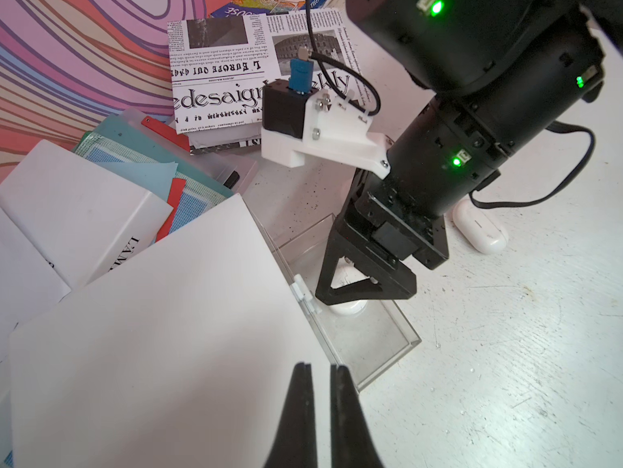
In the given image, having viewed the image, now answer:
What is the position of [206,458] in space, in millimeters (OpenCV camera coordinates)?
(-52, 107, 147)

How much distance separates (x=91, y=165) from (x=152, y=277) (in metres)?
0.222

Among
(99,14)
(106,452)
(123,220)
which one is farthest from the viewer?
(99,14)

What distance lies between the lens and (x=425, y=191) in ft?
0.553

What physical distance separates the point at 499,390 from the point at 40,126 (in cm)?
61.4

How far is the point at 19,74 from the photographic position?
35.2 centimetres

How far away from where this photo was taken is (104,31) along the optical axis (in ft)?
1.288

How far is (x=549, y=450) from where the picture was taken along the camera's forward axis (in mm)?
224

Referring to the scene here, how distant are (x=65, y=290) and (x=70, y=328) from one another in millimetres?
125

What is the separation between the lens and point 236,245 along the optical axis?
191 millimetres

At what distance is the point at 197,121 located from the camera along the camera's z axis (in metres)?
0.347

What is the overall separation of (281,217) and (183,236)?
17.4cm

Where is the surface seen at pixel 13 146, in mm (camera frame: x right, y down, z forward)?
(-372, -104, 376)

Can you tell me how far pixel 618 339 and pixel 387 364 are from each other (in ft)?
0.749

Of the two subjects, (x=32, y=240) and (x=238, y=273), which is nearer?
(x=238, y=273)

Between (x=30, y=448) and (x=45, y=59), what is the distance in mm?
409

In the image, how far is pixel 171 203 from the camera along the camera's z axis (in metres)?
0.352

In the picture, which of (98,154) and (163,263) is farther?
(98,154)

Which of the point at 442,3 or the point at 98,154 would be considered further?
the point at 98,154

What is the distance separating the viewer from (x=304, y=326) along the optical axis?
163 millimetres

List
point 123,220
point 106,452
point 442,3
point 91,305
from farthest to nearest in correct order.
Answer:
point 123,220 → point 91,305 → point 106,452 → point 442,3

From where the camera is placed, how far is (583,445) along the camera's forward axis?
220mm

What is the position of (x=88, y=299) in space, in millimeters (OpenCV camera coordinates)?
(-144, 39, 193)
